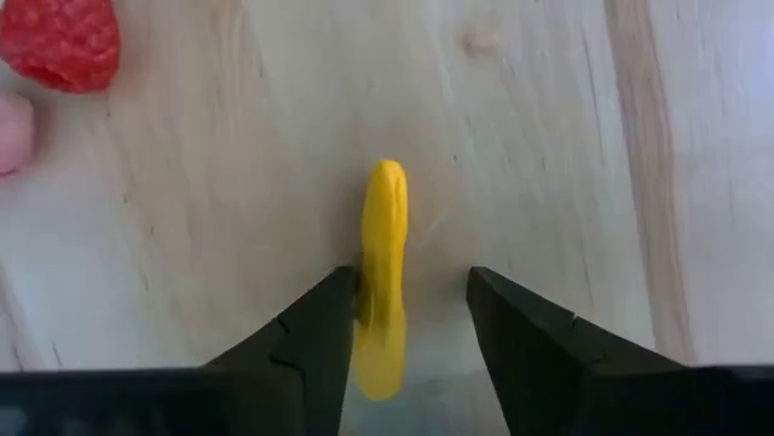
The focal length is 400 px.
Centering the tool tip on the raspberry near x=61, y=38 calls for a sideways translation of 3.1in to the left.
